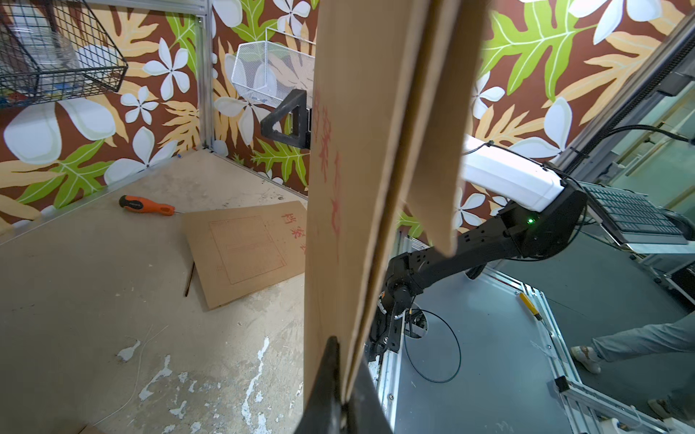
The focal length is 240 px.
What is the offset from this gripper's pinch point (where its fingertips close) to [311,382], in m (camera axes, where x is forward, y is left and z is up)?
(0.052, 0.021, -0.045)

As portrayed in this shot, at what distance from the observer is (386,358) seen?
52.8 centimetres

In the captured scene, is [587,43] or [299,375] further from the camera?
[587,43]

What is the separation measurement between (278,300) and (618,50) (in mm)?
846

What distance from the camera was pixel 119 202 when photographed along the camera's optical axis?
567mm

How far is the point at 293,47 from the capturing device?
2.166 feet

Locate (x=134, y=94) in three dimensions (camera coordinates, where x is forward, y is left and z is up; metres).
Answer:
(0.610, 0.530, 0.278)

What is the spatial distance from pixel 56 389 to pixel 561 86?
3.383 ft

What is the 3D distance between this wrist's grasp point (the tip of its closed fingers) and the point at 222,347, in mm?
453

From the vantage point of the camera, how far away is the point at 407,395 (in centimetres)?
48.8

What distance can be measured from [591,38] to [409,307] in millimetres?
629

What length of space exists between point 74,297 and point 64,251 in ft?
0.364

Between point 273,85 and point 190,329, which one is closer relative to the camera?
point 190,329

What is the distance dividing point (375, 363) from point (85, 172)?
0.786m

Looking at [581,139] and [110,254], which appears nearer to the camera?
[110,254]

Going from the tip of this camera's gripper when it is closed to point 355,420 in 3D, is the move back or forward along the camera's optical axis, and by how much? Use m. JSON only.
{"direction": "back", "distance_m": 0.035}

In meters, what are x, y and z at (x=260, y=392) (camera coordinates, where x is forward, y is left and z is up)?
(0.416, 0.144, -0.288)

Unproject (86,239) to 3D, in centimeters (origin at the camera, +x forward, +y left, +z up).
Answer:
(50.6, 53.8, -5.1)

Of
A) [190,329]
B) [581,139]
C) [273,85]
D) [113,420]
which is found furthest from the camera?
[273,85]

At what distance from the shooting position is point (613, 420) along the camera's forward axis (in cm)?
58.0

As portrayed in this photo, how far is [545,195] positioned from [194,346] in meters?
0.618

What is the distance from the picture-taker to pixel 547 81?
53.6cm

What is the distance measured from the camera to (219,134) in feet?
2.950

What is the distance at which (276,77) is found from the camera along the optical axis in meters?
0.716

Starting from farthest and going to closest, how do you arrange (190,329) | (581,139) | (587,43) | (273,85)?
1. (273,85)
2. (581,139)
3. (587,43)
4. (190,329)

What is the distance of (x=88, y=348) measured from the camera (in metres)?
0.386

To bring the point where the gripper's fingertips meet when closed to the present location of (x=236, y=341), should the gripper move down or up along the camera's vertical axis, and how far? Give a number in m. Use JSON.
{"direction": "down", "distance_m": 0.176}
